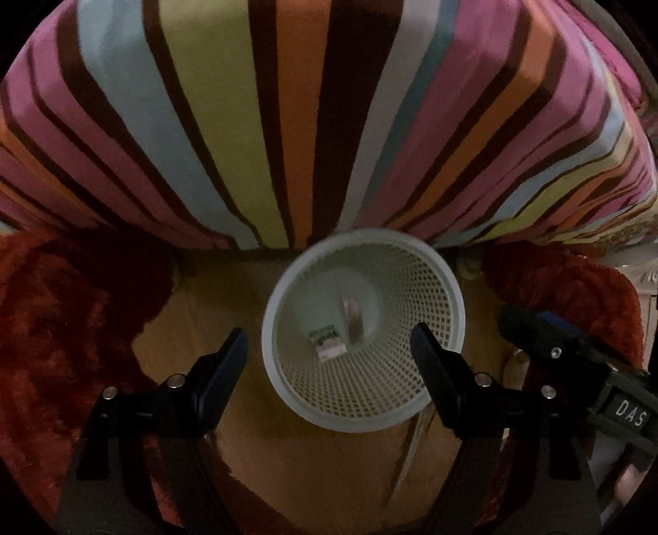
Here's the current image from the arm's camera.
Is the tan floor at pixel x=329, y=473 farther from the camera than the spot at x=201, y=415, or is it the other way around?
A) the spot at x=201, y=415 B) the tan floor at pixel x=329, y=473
B)

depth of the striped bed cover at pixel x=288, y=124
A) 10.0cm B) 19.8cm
A)

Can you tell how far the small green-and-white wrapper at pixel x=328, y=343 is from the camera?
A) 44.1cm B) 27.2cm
A)

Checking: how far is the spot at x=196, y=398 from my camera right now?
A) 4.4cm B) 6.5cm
B)

